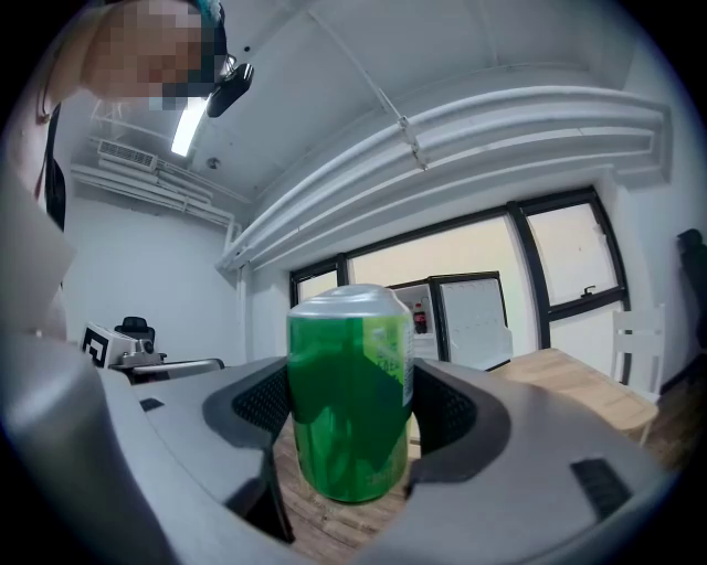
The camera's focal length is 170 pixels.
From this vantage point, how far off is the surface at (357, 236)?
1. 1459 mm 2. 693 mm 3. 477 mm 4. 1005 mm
1
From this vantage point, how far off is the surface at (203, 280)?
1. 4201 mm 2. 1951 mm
2
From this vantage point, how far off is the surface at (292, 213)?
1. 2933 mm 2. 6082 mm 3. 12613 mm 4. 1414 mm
4
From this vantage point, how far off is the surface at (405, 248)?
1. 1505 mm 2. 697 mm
1
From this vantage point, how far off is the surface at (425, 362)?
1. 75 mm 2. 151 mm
1
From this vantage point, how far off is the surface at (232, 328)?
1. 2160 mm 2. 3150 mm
1
